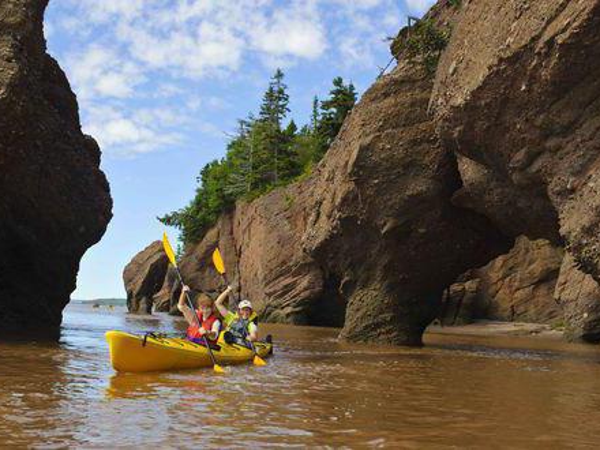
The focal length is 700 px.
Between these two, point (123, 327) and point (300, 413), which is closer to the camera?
point (300, 413)

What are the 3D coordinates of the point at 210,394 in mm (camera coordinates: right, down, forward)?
(-1131, 2149, 8795)

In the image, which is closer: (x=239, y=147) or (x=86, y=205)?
(x=86, y=205)

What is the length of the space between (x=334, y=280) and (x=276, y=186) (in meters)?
13.3

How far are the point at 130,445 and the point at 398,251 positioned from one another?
51.2 ft

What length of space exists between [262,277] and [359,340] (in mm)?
22534

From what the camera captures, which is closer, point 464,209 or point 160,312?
point 464,209

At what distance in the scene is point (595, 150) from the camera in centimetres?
1269

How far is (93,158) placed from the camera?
921 inches

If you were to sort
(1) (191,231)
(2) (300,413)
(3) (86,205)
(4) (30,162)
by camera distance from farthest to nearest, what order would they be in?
(1) (191,231) > (3) (86,205) > (4) (30,162) > (2) (300,413)

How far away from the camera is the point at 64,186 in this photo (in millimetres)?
20905

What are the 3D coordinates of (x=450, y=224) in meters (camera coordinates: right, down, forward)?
(4.22, -0.02, 19.89)

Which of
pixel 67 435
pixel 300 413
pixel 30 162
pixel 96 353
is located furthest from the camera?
pixel 30 162

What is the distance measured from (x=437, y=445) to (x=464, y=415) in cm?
189

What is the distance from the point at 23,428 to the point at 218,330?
8.17 m

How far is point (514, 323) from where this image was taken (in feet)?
116

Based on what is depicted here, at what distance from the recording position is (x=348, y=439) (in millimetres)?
6161

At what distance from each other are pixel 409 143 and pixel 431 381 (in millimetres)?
9331

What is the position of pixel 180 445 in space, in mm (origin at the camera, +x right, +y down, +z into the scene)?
(-960, 1773, 5581)

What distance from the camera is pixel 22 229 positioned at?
20.3 metres

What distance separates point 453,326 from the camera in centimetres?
3753

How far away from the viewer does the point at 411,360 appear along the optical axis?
15658 millimetres

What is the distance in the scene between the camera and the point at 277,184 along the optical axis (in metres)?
52.0
